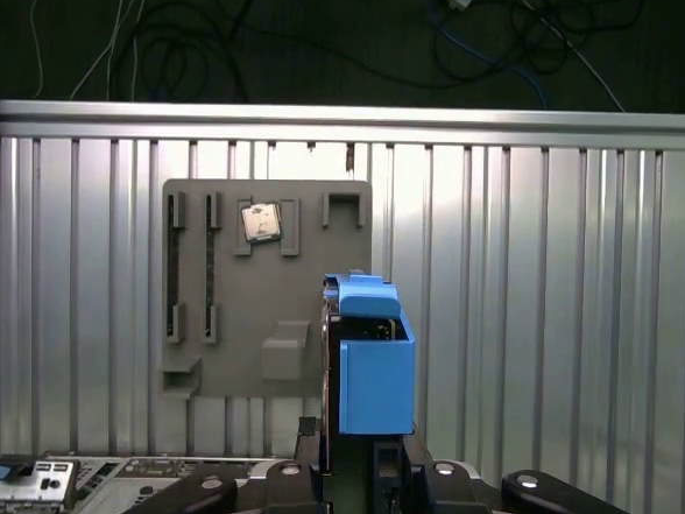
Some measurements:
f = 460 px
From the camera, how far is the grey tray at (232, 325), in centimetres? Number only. 45.9
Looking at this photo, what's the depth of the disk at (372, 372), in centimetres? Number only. 11.8
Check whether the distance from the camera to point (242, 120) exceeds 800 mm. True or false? false
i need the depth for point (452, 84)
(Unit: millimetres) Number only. 1325
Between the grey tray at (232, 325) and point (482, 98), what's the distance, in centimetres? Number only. 113.7
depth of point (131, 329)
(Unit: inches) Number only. 18.4
